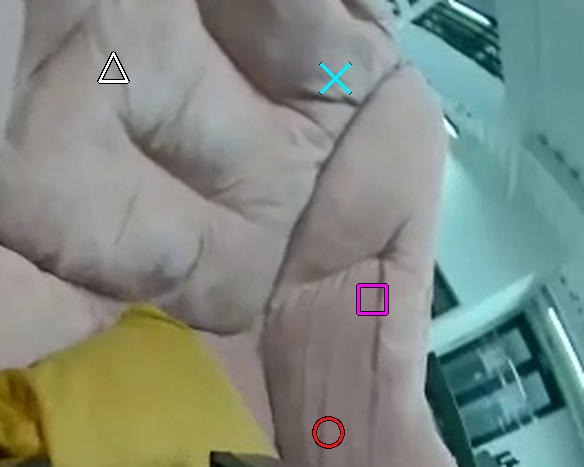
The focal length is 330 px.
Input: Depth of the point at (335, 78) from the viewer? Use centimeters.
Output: 43.0 cm
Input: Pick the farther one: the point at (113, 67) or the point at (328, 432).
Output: the point at (328, 432)
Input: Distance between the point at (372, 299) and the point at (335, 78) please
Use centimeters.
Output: 26.7 cm
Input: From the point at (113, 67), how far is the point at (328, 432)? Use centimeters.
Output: 39.1 cm
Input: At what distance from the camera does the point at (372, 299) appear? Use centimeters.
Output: 42.1 cm
